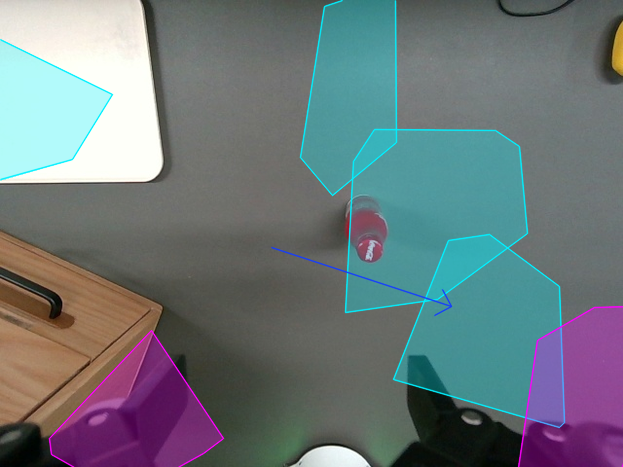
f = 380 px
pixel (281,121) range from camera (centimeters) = 54.5
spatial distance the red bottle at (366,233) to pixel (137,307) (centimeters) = 41.8
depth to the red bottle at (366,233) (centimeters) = 41.3
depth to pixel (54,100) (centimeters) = 55.9
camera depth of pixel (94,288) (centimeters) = 60.5
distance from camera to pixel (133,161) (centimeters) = 57.5
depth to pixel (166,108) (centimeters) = 55.1
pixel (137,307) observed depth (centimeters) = 61.1
